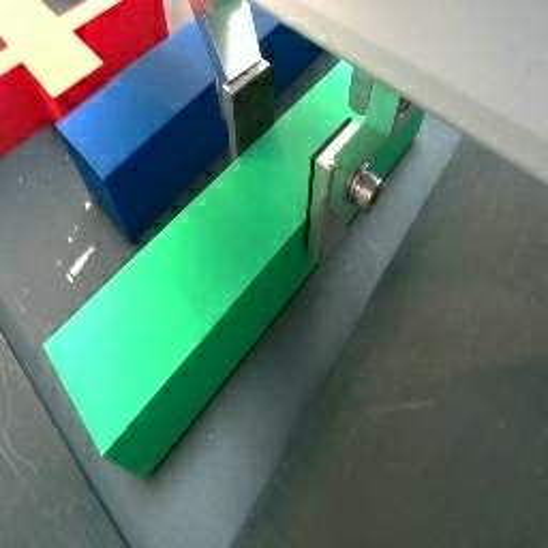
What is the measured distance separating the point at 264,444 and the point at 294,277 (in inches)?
2.18

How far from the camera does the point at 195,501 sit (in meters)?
0.126

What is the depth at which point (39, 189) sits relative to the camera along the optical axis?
184 mm

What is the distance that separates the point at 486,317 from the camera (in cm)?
10.5

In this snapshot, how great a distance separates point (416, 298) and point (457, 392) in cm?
4.0

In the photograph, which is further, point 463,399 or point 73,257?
point 73,257

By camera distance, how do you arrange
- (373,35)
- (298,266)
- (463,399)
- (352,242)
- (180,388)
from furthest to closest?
(352,242)
(298,266)
(180,388)
(463,399)
(373,35)

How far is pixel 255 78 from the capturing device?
14.3 centimetres

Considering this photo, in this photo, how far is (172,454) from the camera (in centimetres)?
13.2

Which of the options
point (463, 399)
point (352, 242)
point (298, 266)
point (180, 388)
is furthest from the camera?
point (352, 242)

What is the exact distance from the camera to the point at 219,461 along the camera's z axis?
0.132 meters

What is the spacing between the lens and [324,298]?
6.29 inches

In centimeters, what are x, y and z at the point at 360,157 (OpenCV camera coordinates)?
(3.3, -3.1, 11.8)

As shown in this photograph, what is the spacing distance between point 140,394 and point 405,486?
0.083 m

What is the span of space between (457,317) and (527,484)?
0.155ft

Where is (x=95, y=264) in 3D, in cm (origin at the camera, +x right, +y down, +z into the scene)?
(-8.6, -0.4, 16.6)

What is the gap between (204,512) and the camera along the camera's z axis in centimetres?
12.5

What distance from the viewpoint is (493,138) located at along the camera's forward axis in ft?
0.201

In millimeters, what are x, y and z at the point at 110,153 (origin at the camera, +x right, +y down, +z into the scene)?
(-69, -39, 144)

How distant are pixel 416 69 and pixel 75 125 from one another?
5.77 inches

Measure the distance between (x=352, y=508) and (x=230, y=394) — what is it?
0.207ft

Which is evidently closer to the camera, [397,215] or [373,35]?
[373,35]

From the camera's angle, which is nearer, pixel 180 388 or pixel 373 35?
pixel 373 35
